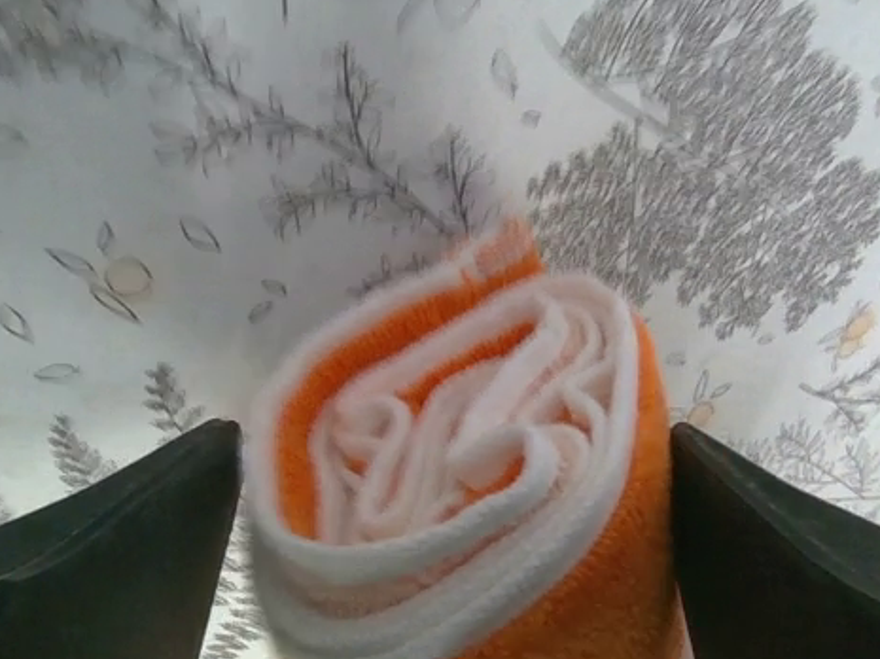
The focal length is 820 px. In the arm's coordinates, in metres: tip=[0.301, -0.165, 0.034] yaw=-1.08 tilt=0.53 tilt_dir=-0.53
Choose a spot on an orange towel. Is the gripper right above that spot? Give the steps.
Orange towel: at (460, 428)
Spot straight below the gripper: (447, 438)
Offset right in the picture ≈ -0.003 m
Offset up in the picture ≈ 0.012 m
Picture right, in the arm's axes = (cos(yaw), sin(yaw)) = (cos(-1.08), sin(-1.08)) = (0.471, -0.882)
Picture up, in the arm's axes = (-sin(yaw), cos(yaw)) = (0.882, 0.471)
Move = offset right · picture right + offset up · picture up = -0.003 · (0.471, -0.882) + 0.012 · (0.882, 0.471) = (0.009, 0.008) m
Goal = tip + move = (0.301, -0.165) + (0.009, 0.008) = (0.310, -0.157) m
Length of the move = √(0.009² + 0.008²) = 0.012 m
Lined up (within 0.02 m)? 0.012 < 0.02, so yes
